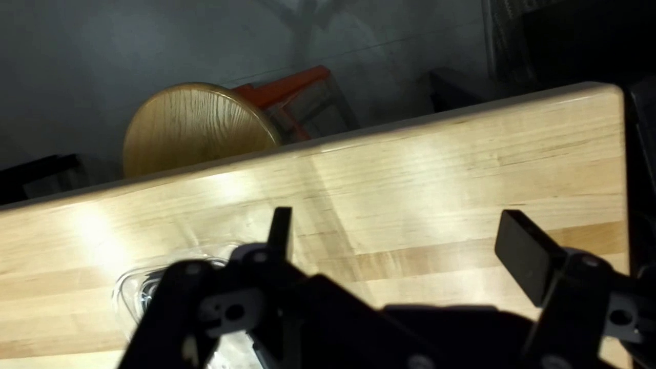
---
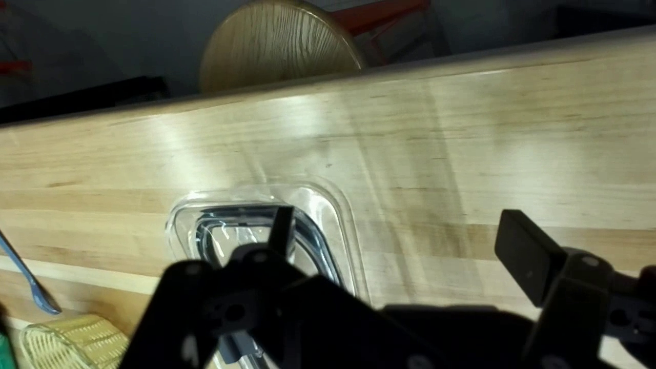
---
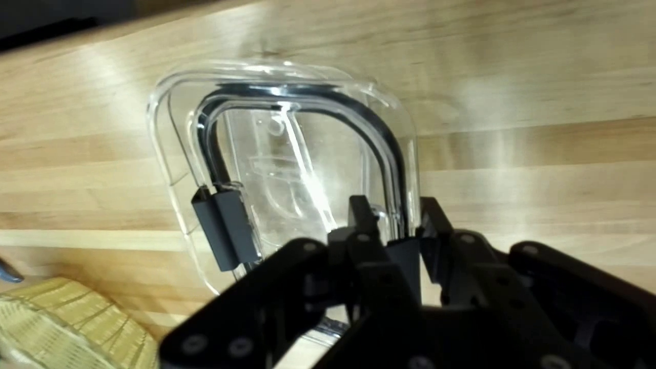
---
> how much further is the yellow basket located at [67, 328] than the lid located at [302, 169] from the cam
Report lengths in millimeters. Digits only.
124
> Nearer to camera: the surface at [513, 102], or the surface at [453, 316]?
surface at [453, 316]
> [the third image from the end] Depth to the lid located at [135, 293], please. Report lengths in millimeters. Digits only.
379
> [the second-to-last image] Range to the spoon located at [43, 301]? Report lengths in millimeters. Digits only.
525
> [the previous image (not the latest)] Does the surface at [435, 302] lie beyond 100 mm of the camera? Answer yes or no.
yes
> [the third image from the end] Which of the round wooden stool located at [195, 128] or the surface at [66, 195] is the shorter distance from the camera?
surface at [66, 195]
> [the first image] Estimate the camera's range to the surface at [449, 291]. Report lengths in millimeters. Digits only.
315
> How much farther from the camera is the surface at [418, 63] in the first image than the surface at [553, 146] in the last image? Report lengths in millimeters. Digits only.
920
